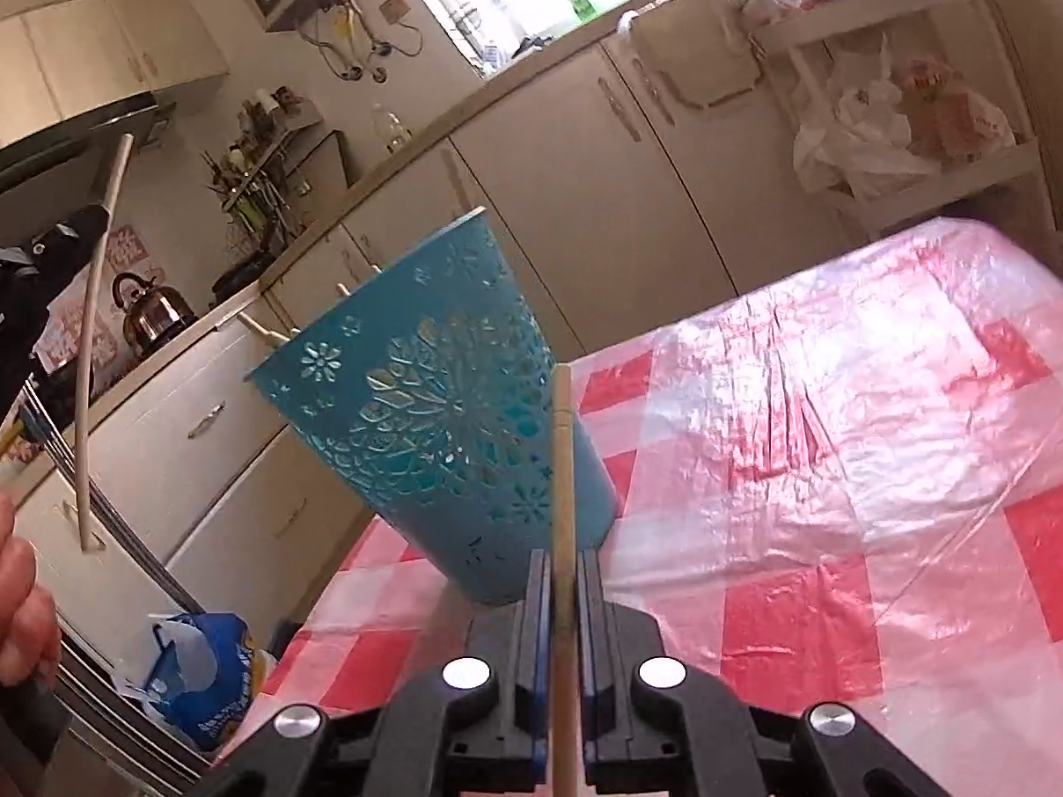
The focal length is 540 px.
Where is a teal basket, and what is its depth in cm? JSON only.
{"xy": [438, 411], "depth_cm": 20.0}
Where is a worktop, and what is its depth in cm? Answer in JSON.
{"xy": [913, 463], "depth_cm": 18.2}
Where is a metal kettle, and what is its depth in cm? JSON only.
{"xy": [152, 303], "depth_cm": 123.9}
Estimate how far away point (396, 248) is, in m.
1.174
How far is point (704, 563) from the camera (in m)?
0.210
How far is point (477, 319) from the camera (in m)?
0.202
